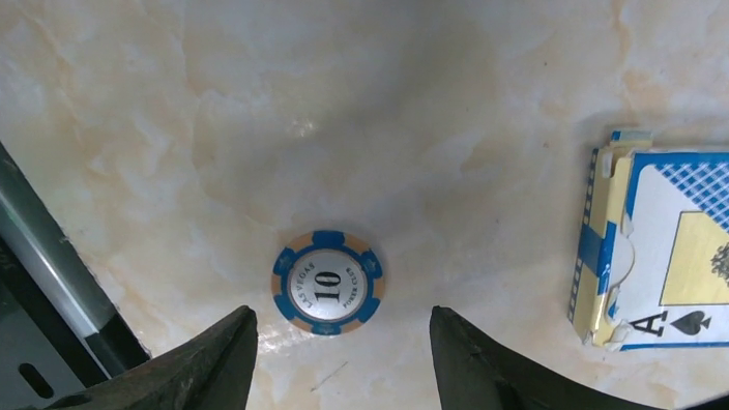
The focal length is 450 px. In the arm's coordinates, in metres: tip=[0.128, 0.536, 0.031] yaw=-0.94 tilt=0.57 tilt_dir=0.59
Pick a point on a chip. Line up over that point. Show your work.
Chip: at (328, 276)
Going straight down, the gripper lands at: (345, 298)
Offset right in the image: about -0.006 m
Offset up in the image: about 0.009 m
Image right, in the arm's axes = (cos(yaw), sin(yaw)) = (cos(-0.94), sin(-0.94)) = (0.590, -0.808)
Image up, in the arm's axes = (-sin(yaw), cos(yaw)) = (0.808, 0.590)
Move = offset right * image right + offset up * image up = -0.006 * (0.590, -0.808) + 0.009 * (0.808, 0.590) = (0.004, 0.010) m
New position = tip + move = (0.128, 0.536) + (0.004, 0.010) = (0.132, 0.546) m
Length of the move = sqrt(0.004^2 + 0.010^2) = 0.011 m
Lined up before the move (within 0.02 m)? 0.011 < 0.02, so yes
